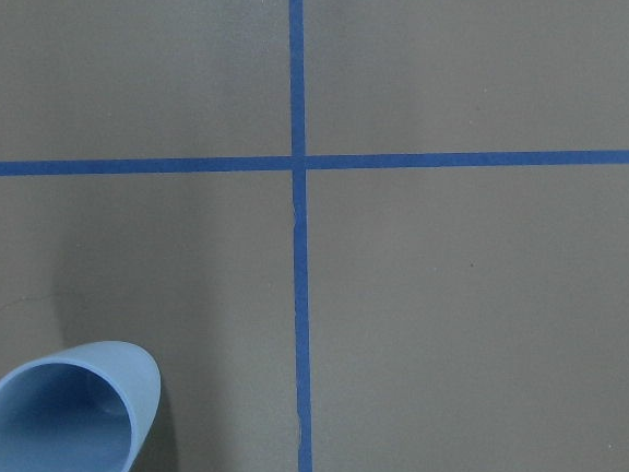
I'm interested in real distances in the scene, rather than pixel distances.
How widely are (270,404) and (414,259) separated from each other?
149 millimetres

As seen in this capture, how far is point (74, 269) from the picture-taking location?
0.355 metres

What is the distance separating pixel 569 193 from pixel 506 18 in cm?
14.0

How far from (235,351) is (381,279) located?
0.119 metres

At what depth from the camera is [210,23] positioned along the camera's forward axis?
1.185 feet

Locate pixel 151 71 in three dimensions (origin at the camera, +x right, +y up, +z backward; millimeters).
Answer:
(-117, 118, -358)

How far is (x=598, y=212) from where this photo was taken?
15.09 inches

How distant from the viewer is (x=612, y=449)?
38.4 cm

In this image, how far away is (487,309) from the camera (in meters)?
0.377

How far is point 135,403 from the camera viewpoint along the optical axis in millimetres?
285

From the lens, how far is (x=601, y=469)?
383 millimetres

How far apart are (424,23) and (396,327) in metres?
0.225

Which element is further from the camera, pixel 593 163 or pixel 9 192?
pixel 593 163

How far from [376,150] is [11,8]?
0.918 ft

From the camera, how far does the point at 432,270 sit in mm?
374

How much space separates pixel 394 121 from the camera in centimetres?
37.1

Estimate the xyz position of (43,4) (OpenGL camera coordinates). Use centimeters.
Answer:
(-19.3, 16.5, -35.2)

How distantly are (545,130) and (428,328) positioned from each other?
172 millimetres

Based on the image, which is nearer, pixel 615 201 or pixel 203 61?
pixel 203 61

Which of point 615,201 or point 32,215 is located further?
point 615,201

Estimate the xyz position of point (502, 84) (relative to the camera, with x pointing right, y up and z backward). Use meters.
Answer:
(0.140, 0.113, -0.377)
